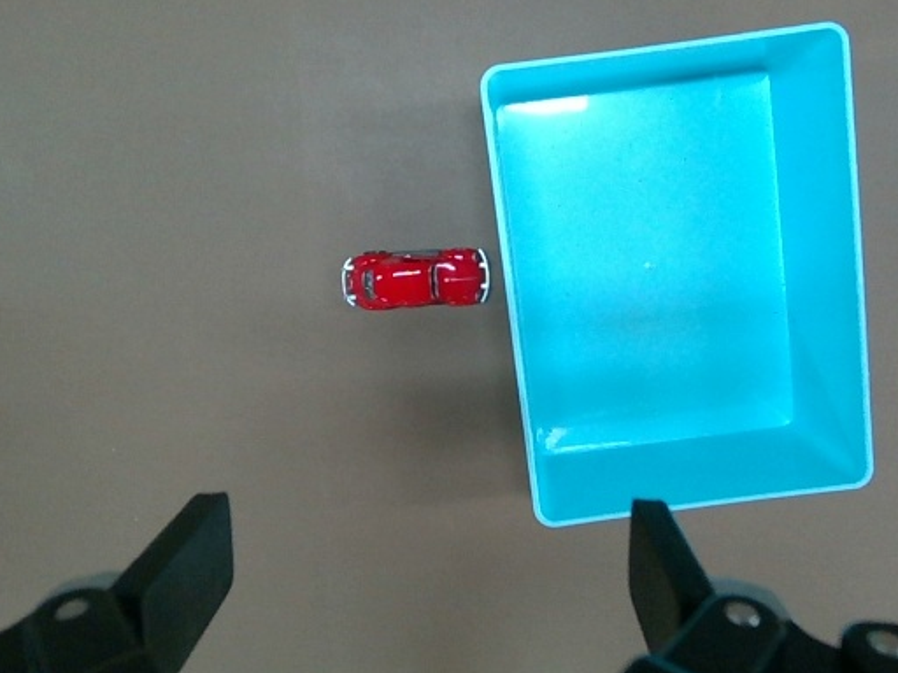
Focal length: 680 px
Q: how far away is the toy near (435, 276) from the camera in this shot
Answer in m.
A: Roughly 0.515 meters.
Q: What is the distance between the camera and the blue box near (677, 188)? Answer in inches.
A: The depth is 21.6 inches.
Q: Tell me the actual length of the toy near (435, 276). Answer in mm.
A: It's 115 millimeters long.
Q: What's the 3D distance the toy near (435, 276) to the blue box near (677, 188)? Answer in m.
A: It comes to 0.209 meters.
